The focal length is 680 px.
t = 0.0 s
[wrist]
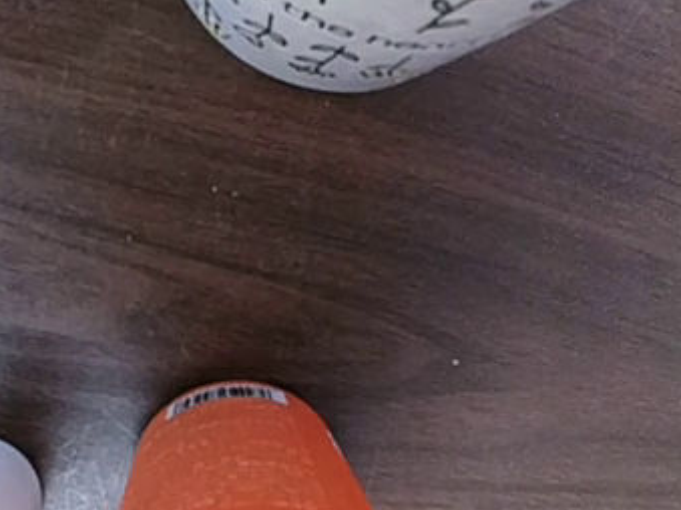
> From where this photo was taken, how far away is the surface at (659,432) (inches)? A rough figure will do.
8 in
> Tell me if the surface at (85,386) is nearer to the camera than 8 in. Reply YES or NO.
YES
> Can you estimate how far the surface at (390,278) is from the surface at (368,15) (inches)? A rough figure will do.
4 in
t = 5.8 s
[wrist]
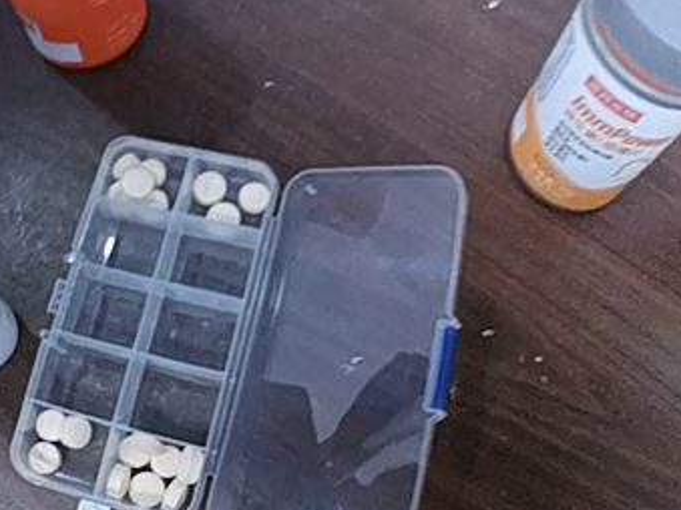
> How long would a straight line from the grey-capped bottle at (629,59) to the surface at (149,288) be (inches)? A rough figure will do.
7 in
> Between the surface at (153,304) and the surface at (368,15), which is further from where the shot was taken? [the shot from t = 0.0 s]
the surface at (153,304)
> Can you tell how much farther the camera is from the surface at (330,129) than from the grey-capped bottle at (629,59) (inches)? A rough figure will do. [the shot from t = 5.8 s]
4 in
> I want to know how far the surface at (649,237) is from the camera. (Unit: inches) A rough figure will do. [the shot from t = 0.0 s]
8 in
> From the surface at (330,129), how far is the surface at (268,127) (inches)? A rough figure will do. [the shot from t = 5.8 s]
1 in
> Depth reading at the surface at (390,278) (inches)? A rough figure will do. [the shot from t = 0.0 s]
7 in
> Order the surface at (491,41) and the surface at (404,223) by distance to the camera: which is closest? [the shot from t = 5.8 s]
the surface at (404,223)
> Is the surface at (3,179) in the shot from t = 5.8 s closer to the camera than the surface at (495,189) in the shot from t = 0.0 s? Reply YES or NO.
NO
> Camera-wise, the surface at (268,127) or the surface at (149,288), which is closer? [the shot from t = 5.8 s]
the surface at (149,288)
